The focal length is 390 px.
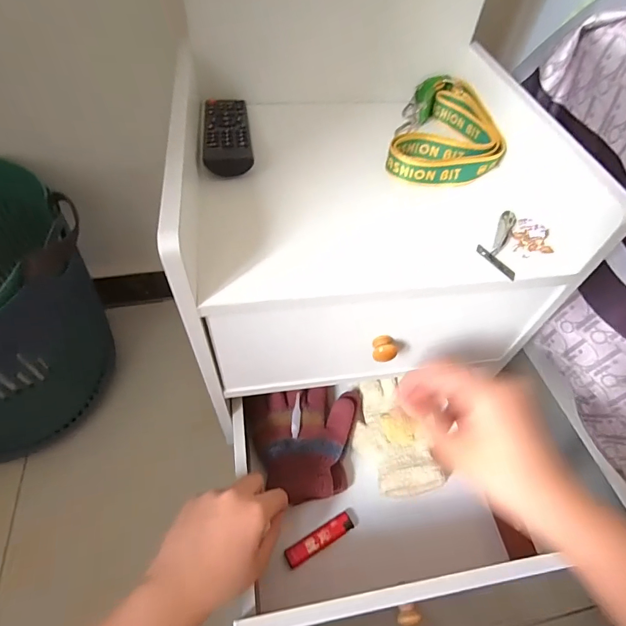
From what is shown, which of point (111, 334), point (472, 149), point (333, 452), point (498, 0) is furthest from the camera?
point (111, 334)

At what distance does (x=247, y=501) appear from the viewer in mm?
323

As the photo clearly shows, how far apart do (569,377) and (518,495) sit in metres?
0.285

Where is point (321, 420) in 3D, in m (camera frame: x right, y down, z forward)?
(0.010, 0.132, 0.480)

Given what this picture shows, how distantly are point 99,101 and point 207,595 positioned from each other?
897mm

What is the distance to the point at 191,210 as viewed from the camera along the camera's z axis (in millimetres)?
328

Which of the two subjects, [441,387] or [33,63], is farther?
[33,63]

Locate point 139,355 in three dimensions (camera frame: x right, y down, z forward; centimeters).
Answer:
(-32.3, 7.8, 72.3)

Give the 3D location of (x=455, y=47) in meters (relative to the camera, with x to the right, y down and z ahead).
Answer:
(0.157, -0.294, 0.431)

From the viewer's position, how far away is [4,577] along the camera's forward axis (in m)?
0.512

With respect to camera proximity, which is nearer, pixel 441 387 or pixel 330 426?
pixel 441 387

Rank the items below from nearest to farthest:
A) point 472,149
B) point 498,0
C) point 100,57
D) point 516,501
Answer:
point 516,501, point 472,149, point 498,0, point 100,57

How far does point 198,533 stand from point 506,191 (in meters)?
0.390

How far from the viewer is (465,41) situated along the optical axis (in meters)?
0.424

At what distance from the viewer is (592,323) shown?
0.392 meters

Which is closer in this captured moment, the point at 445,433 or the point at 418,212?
the point at 445,433

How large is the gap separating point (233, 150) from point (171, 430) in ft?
1.971

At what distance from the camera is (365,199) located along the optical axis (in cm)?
39.3

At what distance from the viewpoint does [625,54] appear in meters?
0.354

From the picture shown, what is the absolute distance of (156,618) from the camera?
0.263 metres

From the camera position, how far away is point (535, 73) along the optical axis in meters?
0.434

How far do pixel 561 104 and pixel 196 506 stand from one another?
0.556 metres

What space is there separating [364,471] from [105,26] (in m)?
0.938
